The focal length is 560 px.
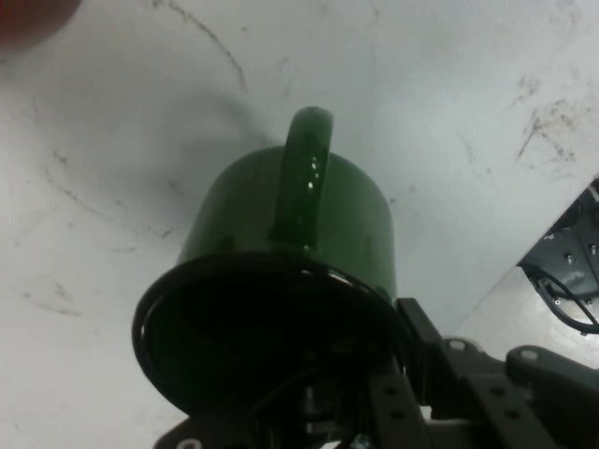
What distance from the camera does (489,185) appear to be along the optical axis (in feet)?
0.874

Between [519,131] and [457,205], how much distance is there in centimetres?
4.3

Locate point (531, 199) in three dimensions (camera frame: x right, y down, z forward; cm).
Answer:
(10.9, -1.1, 26.8)

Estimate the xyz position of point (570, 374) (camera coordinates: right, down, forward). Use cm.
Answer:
(6.1, 3.4, 12.9)

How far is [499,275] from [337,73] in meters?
0.131

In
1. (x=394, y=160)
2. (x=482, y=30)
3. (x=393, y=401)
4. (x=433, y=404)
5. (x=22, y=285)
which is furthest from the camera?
(x=22, y=285)

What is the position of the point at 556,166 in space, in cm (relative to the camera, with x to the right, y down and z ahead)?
(11.7, -2.6, 26.0)

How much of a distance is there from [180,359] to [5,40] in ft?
0.558

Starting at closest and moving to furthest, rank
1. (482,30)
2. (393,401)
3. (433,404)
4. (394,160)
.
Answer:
(393,401) → (433,404) → (482,30) → (394,160)

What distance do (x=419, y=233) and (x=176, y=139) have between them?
126mm

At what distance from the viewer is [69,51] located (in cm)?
25.1

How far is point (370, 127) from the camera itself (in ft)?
0.845

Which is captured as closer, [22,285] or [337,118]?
[337,118]

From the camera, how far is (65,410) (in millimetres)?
348

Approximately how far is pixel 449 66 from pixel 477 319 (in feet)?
2.415

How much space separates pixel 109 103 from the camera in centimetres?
26.0

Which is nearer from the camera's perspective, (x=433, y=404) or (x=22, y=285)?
(x=433, y=404)

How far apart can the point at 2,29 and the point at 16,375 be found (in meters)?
0.200

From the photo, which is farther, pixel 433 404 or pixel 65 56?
pixel 65 56

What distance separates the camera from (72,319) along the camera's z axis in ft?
1.038

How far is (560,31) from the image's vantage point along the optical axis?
23.5 cm

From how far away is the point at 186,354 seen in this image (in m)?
0.181

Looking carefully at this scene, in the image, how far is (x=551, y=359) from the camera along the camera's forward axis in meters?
0.136
